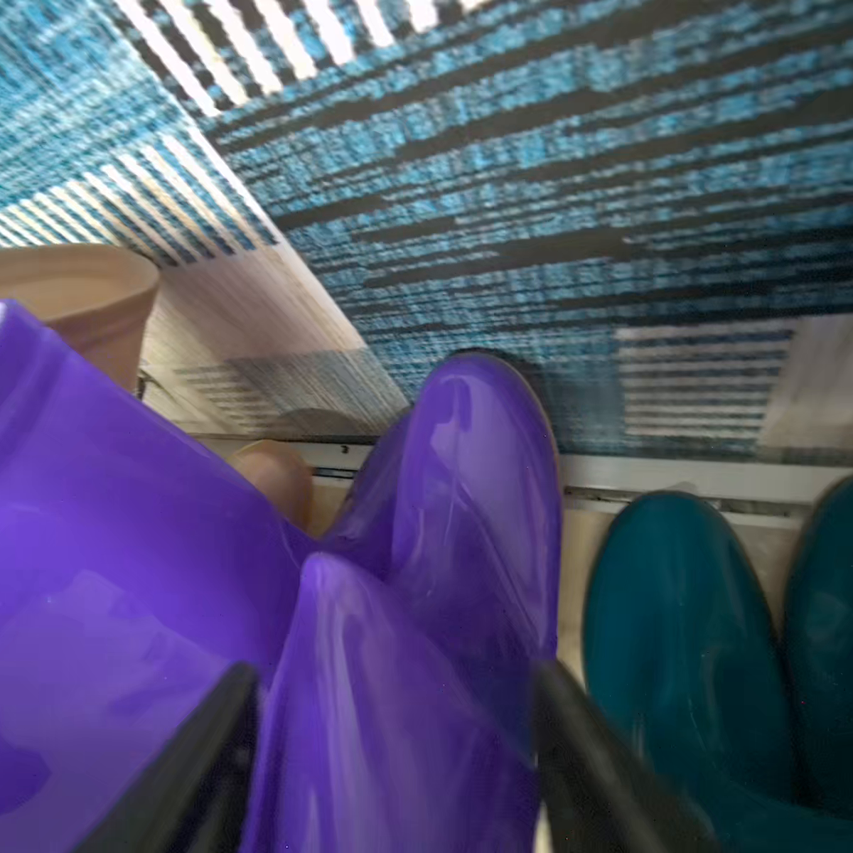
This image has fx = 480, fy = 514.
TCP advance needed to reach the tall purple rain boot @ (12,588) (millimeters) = 35
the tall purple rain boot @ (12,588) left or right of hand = left
